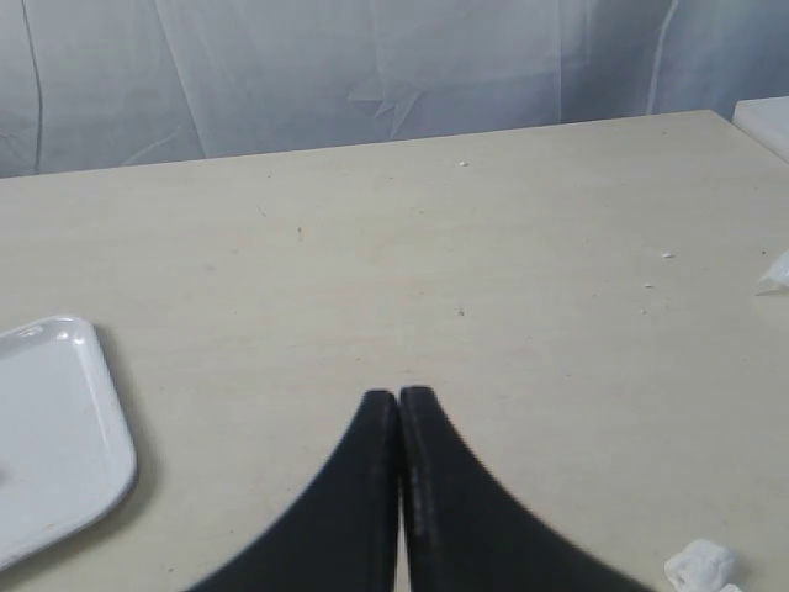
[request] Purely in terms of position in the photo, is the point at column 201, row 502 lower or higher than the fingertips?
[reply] lower
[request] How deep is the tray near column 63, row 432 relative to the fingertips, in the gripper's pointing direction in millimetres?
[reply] 199 mm
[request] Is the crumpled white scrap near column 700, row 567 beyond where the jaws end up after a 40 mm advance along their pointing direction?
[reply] yep
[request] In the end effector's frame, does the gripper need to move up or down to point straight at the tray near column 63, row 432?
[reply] down
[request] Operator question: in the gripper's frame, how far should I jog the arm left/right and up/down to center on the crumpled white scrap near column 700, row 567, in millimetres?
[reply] right: 125 mm, down: 127 mm
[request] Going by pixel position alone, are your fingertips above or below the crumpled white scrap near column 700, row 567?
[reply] above
